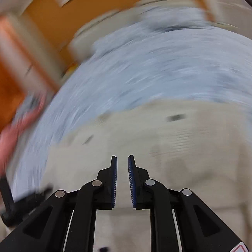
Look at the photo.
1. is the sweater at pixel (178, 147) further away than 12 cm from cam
Yep.
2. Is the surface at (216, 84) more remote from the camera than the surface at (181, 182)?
Yep.
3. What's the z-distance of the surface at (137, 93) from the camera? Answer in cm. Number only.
35.7
